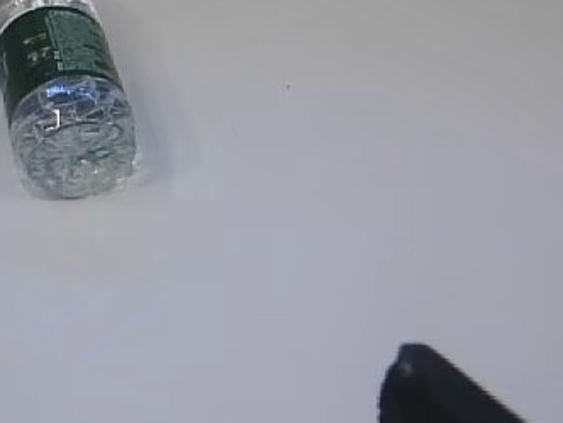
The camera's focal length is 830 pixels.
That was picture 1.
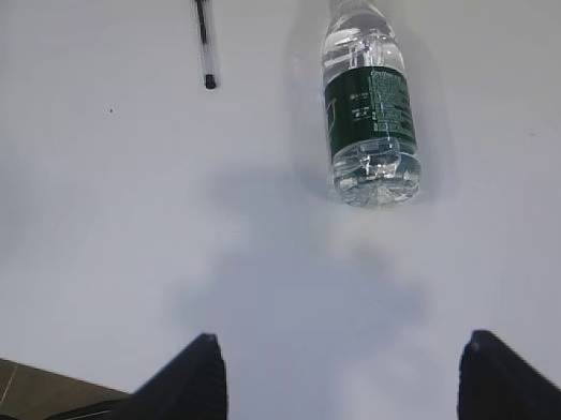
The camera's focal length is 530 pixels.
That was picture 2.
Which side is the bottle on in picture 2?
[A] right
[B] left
A
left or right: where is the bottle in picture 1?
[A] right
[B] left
B
